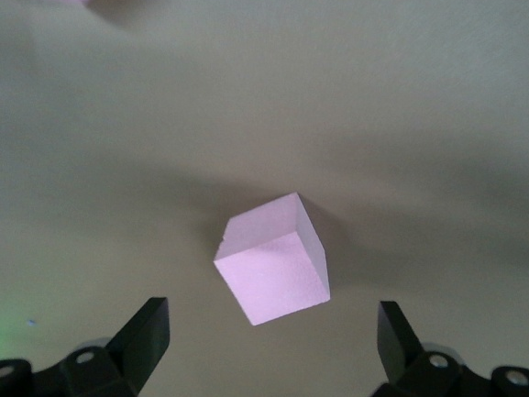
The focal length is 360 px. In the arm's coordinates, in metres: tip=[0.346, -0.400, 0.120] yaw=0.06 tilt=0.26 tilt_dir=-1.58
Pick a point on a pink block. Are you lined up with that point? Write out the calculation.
Pink block: pixel (270, 260)
Spot straight below the gripper: (281, 246)
Gap right in the image ≈ -0.009 m
Gap up in the image ≈ -0.011 m
Image right, in the arm's axes = (cos(yaw), sin(yaw)) = (cos(0.06), sin(0.06)) = (0.998, 0.060)
Image up, in the arm's axes = (-sin(yaw), cos(yaw)) = (-0.060, 0.998)
Move = gap right × image right + gap up × image up = -0.009 × (0.998, 0.060) + (-0.011) × (-0.060, 0.998) = (-0.008, -0.012) m
Target = tip + move = (0.346, -0.400) + (-0.008, -0.012) = (0.338, -0.412) m
Length of the move = √((-0.008)² + (-0.012)²) = 0.014 m
Lined up (within 0.02 m)? 0.014 < 0.02, so yes
